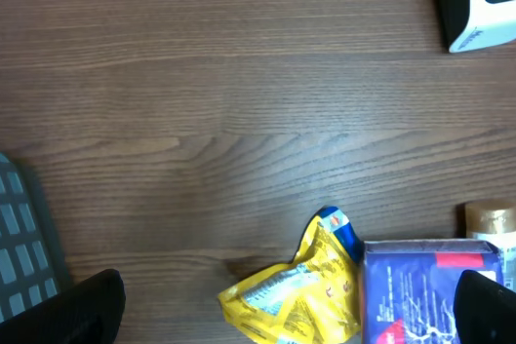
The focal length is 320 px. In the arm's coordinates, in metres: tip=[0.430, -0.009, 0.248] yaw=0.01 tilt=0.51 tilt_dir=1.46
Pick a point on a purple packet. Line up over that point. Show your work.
Purple packet: at (412, 268)
Going straight down, the gripper lands at: (267, 218)
Error right in the image ≈ 0.131 m
Error up in the image ≈ -0.040 m
Image right, in the arm's axes = (cos(yaw), sin(yaw)) = (cos(0.01), sin(0.01)) = (1.000, 0.010)
Image up, in the arm's axes = (-sin(yaw), cos(yaw)) = (-0.010, 1.000)
Move = error right × image right + error up × image up = 0.131 × (1.000, 0.010) + (-0.040) × (-0.010, 1.000) = (0.131, -0.039) m
Target = tip + move = (0.430, -0.009) + (0.131, -0.039) = (0.561, -0.048) m
Length of the move = √(0.131² + (-0.039)²) = 0.137 m
Already lined up (within 0.02 m)? 0.137 ≥ 0.02, so no
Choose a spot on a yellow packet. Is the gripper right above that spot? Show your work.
Yellow packet: at (290, 306)
Going straight down, the gripper lands at: (267, 218)
Error right in the image ≈ 0.023 m
Error up in the image ≈ -0.087 m
Image right, in the arm's axes = (cos(yaw), sin(yaw)) = (cos(0.01), sin(0.01)) = (1.000, 0.010)
Image up, in the arm's axes = (-sin(yaw), cos(yaw)) = (-0.010, 1.000)
Move = error right × image right + error up × image up = 0.023 × (1.000, 0.010) + (-0.087) × (-0.010, 1.000) = (0.024, -0.087) m
Target = tip + move = (0.430, -0.009) + (0.024, -0.087) = (0.454, -0.096) m
Length of the move = √(0.024² + (-0.087)²) = 0.090 m
Lined up (within 0.02 m)? 0.090 ≥ 0.02, so no
